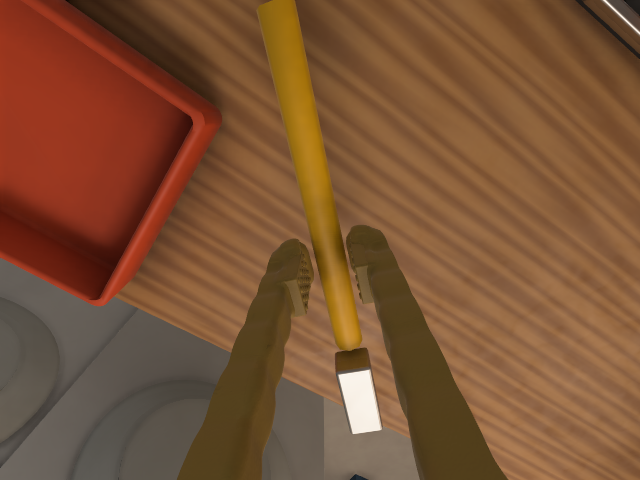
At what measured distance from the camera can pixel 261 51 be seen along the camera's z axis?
0.249m

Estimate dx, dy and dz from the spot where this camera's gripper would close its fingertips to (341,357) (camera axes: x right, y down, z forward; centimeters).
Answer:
(0.7, 5.9, 2.5)

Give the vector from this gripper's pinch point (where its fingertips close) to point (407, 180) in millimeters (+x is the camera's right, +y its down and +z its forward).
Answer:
(68, -58, 112)

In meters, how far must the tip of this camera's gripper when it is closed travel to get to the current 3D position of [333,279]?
0.012

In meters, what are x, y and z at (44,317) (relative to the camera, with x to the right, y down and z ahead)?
(-0.747, 0.210, 0.933)

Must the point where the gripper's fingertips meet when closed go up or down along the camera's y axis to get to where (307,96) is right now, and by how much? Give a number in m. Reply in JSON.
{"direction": "up", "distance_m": 0.070}

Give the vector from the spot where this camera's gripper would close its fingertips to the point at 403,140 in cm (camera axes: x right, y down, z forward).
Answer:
(6.1, -8.8, 10.0)

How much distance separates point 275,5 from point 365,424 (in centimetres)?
21.5

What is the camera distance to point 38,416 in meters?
0.745

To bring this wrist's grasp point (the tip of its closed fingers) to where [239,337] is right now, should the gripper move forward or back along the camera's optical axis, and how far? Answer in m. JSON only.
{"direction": "back", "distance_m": 0.065}

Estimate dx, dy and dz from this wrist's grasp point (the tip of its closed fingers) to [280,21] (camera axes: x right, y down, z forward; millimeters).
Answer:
(-20, -94, -39)

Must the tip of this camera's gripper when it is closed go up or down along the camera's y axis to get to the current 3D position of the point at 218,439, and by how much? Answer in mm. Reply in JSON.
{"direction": "down", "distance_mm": 33}

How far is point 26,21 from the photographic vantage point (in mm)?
236

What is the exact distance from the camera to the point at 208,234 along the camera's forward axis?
30.3cm

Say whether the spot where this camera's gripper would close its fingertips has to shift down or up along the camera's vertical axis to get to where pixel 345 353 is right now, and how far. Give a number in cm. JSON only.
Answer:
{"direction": "down", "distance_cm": 5.7}

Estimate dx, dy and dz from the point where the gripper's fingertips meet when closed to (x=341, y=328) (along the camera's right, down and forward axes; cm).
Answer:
(0.7, 4.0, 1.6)

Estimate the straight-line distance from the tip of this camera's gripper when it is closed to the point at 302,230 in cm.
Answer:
13.1

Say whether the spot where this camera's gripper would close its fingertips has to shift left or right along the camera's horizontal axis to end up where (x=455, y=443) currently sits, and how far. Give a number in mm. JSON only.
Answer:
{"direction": "right", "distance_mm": 19}
